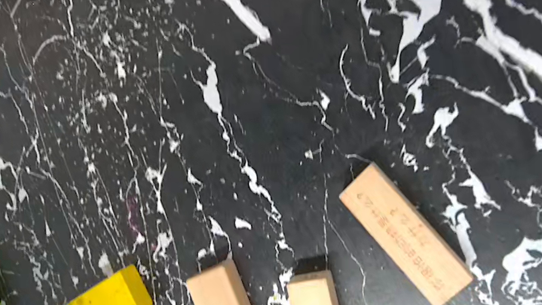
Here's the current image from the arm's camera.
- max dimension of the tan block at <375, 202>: 75 mm
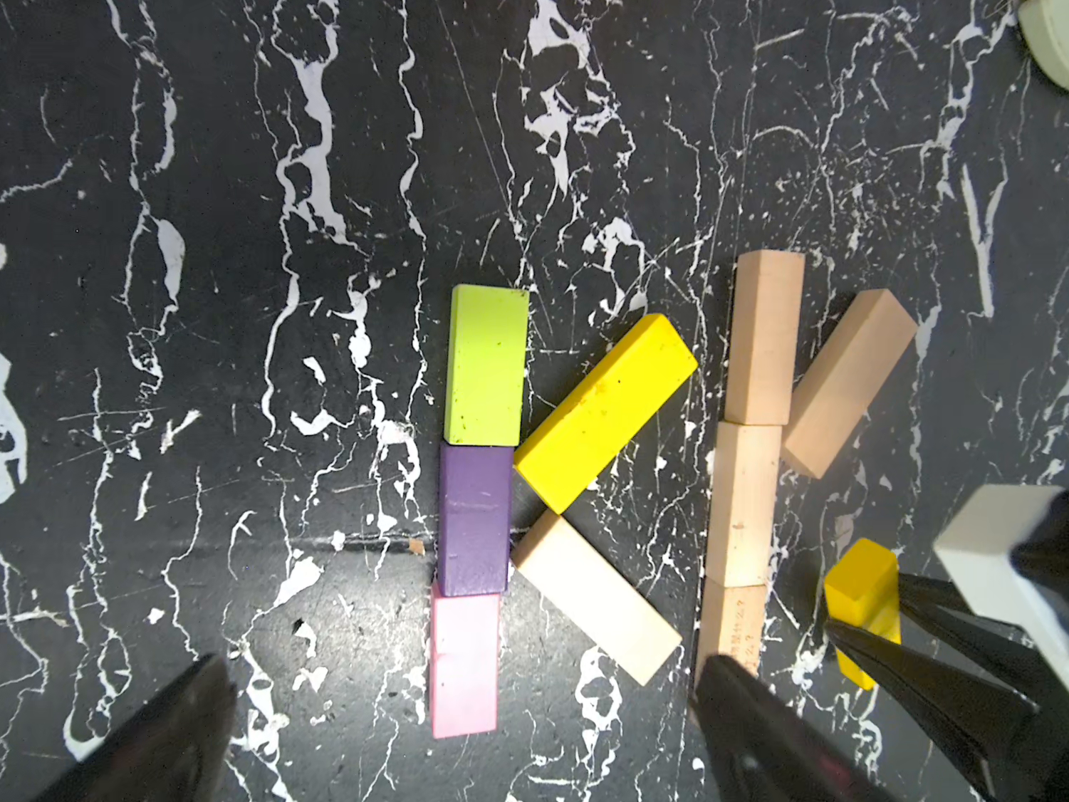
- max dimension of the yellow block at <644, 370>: 90 mm
